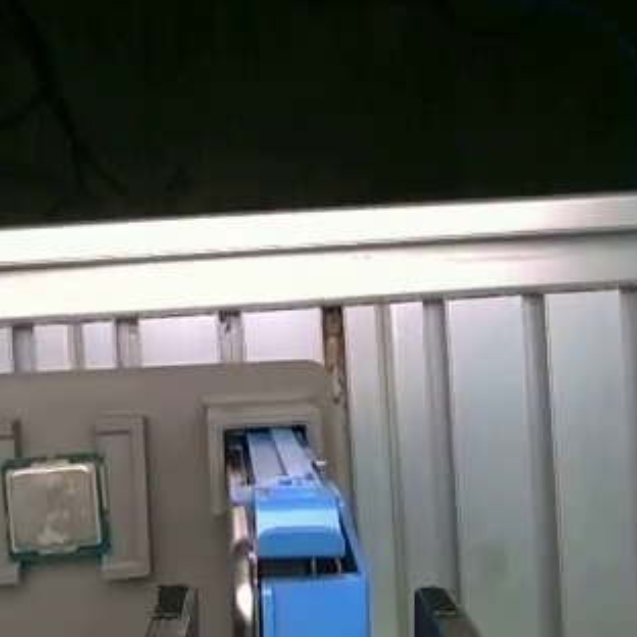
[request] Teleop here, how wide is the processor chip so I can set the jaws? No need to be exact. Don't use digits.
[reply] three centimetres
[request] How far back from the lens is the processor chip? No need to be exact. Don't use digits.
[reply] twenty-nine centimetres
